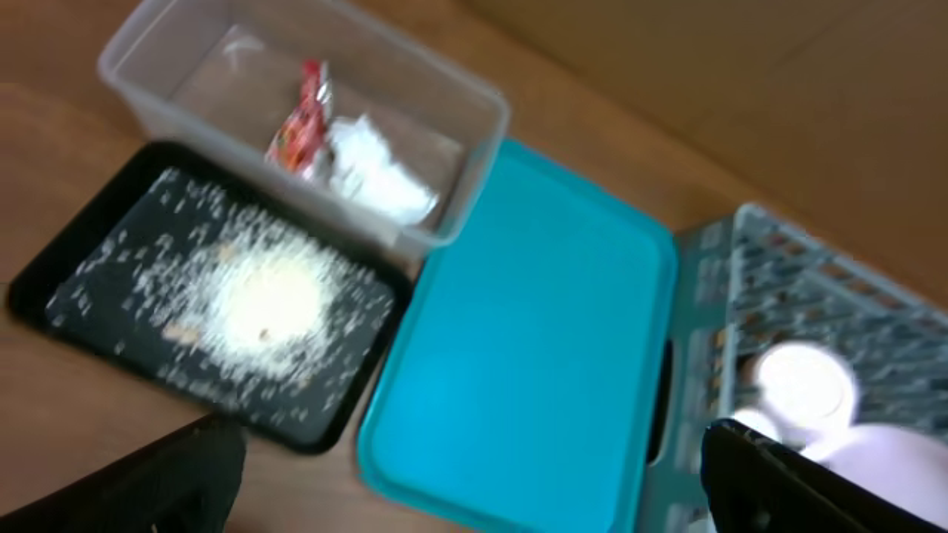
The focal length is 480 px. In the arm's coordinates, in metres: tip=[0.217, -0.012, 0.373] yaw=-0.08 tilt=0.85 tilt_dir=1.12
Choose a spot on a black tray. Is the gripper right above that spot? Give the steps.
Black tray: pixel (307, 436)
Where the gripper would land: (311, 427)
Error right in the image: about -0.003 m
Error up in the image: about -0.006 m
Image right, in the arm's axes = (cos(yaw), sin(yaw)) = (cos(-0.08), sin(-0.08)) = (0.997, -0.080)
Image up, in the arm's axes = (-sin(yaw), cos(yaw)) = (0.080, 0.997)
Move = error right * image right + error up * image up = -0.003 * (0.997, -0.080) + (-0.006) * (0.080, 0.997) = (-0.003, -0.006) m
New position = tip + move = (0.217, -0.012) + (-0.003, -0.006) = (0.214, -0.018) m
Length of the move = sqrt((-0.003)^2 + (-0.006)^2) = 0.007 m
Lined up (within 0.02 m)? 0.007 < 0.02, so yes
